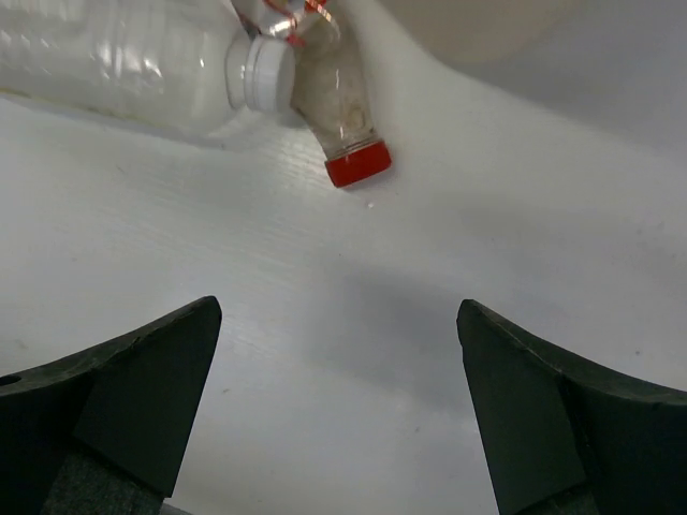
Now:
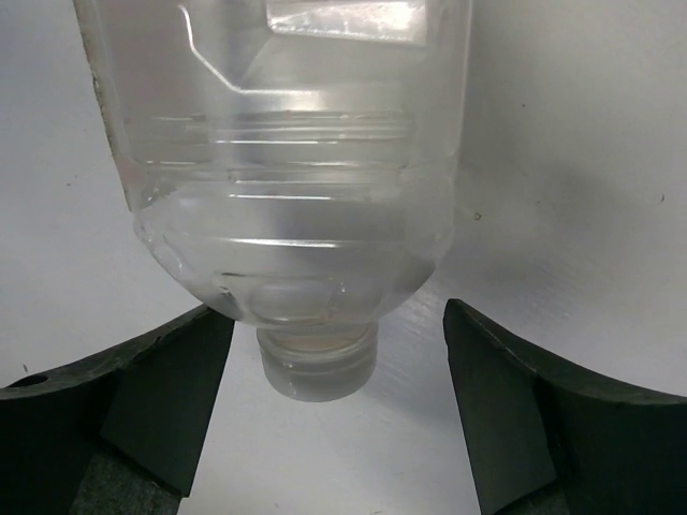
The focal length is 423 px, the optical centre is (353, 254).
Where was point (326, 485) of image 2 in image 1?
hidden
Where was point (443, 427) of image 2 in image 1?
[245, 294]
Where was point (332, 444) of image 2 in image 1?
hidden
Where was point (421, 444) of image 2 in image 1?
[236, 314]
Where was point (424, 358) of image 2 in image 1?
[218, 243]
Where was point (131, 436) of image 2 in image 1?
on the gripper
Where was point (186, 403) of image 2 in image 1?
on the gripper
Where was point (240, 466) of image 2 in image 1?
hidden
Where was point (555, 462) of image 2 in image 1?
on the gripper
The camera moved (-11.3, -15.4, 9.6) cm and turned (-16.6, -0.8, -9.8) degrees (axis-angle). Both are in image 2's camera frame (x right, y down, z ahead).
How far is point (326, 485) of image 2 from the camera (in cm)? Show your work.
In image 1: hidden, so can't triangulate
Depth by eye ≈ 22.9 cm
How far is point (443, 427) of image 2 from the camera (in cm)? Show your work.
In image 1: (245, 294)
Lens distortion: small
With the camera's turn undone = (245, 294) rotated by (16.6, 0.8, 9.8) degrees = (254, 152)
Parallax in y = 152 − 427 = -275 px
Pixels from centre = 152 − 254 = -102 px
Depth = (focal length × move down − pixels from centre × move ahead) ÷ parallax = (423 × (-15.4) − (-102) × 9.6) ÷ (-275) = (-6514.2 − (-979.2)) ÷ (-275) = -5535 ÷ (-275) = 20.1 cm
